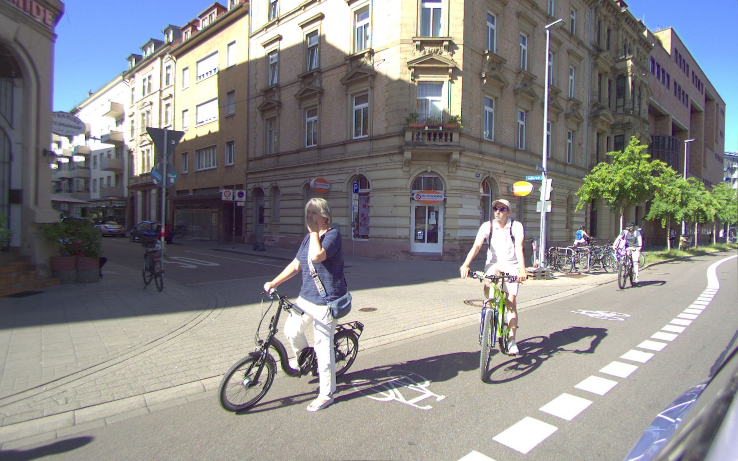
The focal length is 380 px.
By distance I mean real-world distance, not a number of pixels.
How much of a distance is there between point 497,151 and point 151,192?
29722 millimetres

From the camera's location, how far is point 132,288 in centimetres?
861

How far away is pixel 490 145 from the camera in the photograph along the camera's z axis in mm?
17478

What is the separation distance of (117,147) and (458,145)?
39.8m

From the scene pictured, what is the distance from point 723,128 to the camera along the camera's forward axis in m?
56.3

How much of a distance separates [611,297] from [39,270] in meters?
13.0

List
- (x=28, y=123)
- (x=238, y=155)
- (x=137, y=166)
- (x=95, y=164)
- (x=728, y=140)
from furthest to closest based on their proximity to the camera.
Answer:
1. (x=728, y=140)
2. (x=95, y=164)
3. (x=137, y=166)
4. (x=238, y=155)
5. (x=28, y=123)

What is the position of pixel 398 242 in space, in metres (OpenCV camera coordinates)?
(1.46, 0.66, 16.22)

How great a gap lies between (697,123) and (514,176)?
48.4 meters

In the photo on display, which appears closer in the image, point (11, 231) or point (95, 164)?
point (11, 231)

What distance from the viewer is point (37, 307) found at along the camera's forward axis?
6484 mm

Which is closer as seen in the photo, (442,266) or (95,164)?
(442,266)

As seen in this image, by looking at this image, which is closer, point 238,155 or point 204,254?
point 204,254

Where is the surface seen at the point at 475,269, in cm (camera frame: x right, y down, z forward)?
(119, 45, 408)

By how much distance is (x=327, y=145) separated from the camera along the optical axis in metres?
19.2

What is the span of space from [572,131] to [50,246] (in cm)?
2595

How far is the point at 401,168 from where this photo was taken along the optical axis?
636 inches

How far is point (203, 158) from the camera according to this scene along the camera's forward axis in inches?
1105

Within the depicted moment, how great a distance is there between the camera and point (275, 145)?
22.5m

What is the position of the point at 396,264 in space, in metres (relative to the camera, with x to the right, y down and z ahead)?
(1.20, 1.40, 14.36)

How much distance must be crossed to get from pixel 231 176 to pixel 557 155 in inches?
790

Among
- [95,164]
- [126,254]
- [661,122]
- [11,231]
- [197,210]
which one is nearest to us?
[11,231]

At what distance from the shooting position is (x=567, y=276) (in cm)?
1234
